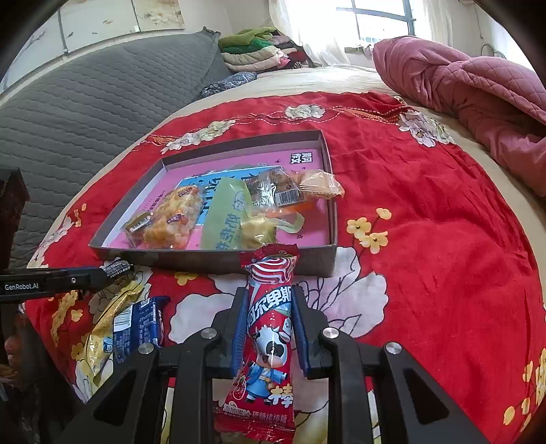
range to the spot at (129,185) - 347mm
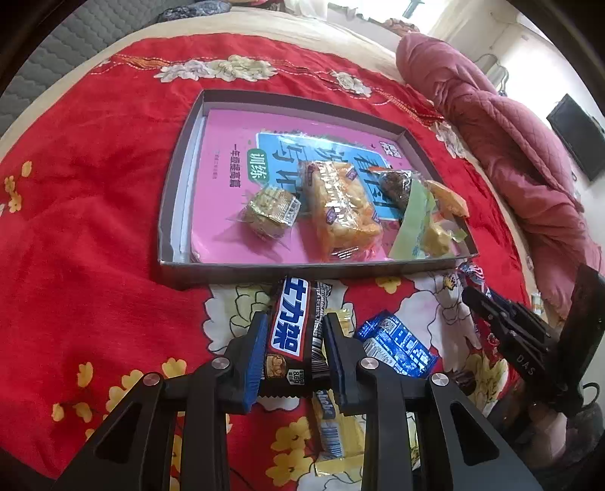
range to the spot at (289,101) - 243mm
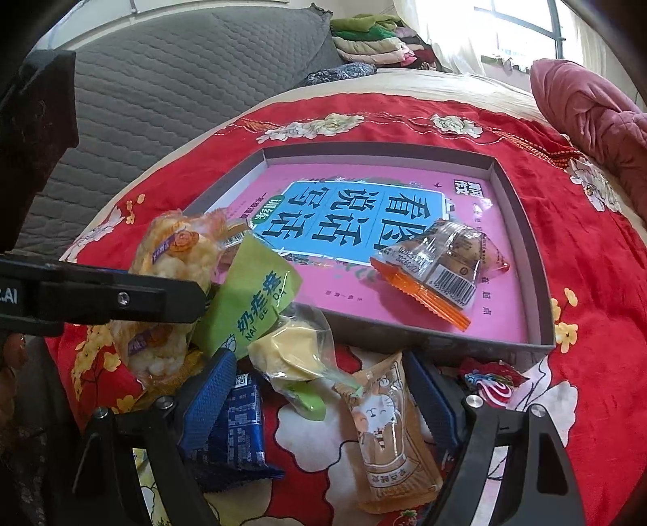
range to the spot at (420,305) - 140mm
